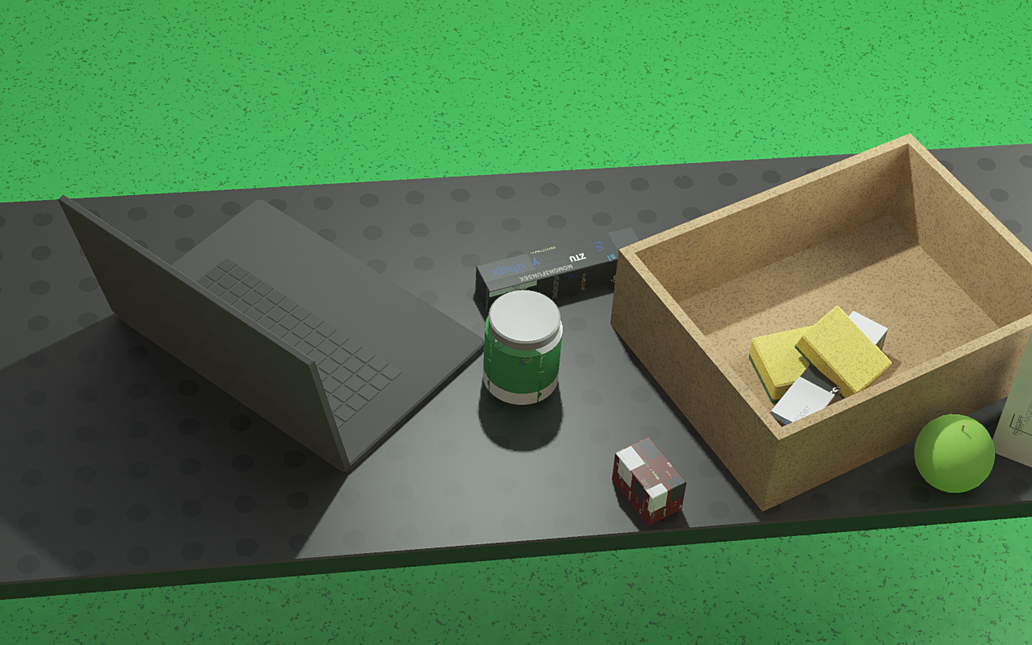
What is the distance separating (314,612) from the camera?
2.689 metres

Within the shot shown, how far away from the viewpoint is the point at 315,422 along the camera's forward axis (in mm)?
2020

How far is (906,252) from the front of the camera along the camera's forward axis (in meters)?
2.339

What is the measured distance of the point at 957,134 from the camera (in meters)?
3.392

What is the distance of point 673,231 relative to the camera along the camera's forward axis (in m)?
2.180

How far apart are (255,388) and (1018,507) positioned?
81.6 centimetres

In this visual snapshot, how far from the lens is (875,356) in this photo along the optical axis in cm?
213.9

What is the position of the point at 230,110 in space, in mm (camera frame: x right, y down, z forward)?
(-482, -358, 3352)

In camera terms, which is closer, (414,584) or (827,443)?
(827,443)

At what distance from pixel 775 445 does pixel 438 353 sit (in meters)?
0.405

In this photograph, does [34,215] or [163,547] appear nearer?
[163,547]

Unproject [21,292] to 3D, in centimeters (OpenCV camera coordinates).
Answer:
(-55.7, -3.4, 223.9)

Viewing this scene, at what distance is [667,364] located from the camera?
2.152 metres

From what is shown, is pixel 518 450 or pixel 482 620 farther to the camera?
pixel 482 620

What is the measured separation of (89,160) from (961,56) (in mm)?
1528

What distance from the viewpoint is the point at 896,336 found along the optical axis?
2.249 metres

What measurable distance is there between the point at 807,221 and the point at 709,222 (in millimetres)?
160

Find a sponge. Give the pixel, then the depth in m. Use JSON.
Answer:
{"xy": [842, 352], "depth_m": 2.137}
